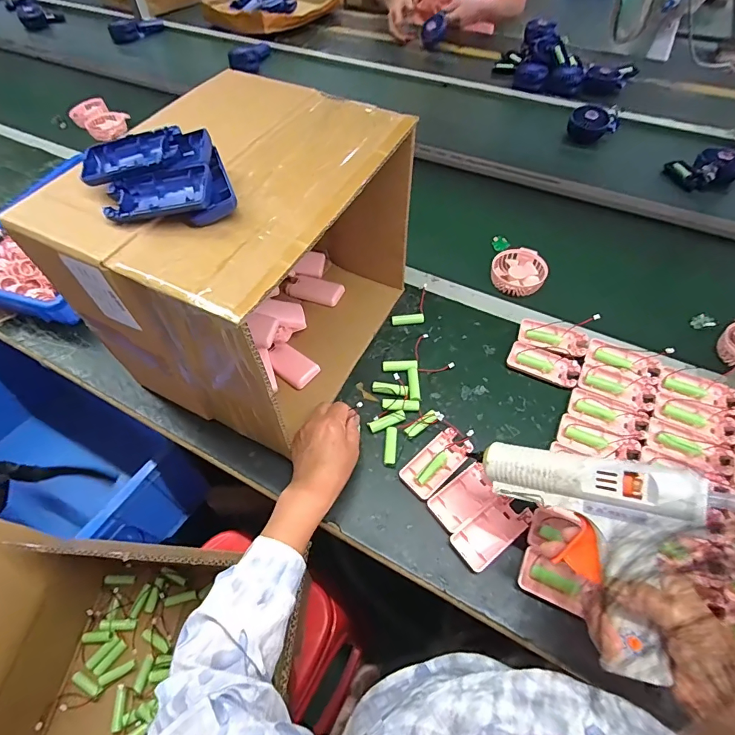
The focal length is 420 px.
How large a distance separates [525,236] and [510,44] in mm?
772

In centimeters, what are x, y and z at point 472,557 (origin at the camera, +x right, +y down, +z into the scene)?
(11.4, 20.6, 45.7)

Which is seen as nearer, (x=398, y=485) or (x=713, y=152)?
(x=398, y=485)

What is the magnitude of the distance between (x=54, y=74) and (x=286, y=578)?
180.3 cm

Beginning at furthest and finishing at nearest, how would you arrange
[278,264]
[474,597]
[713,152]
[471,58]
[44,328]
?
1. [471,58]
2. [713,152]
3. [44,328]
4. [474,597]
5. [278,264]

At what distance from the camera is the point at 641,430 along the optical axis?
21.16 inches

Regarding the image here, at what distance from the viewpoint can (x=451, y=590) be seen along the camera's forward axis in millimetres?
451

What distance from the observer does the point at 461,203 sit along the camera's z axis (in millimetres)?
1072

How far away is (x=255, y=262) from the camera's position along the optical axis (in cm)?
35.0

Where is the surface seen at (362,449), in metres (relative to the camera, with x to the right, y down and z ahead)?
(-0.006, 0.106, 0.544)

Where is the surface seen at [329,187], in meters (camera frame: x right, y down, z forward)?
(-0.037, -0.175, 0.408)

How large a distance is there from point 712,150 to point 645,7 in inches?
27.25

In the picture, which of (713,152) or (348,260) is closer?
(348,260)

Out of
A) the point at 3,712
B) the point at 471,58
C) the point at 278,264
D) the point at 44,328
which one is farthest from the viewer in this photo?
the point at 471,58

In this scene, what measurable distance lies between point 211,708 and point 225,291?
0.972ft

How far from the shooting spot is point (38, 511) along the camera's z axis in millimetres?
877

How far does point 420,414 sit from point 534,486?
199 millimetres

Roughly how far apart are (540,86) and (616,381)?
0.904 m

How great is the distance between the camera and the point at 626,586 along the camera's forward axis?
331mm

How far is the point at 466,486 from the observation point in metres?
0.507

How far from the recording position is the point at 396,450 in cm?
53.3

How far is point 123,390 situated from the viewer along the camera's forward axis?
60.1 centimetres

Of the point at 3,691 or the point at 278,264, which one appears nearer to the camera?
the point at 278,264
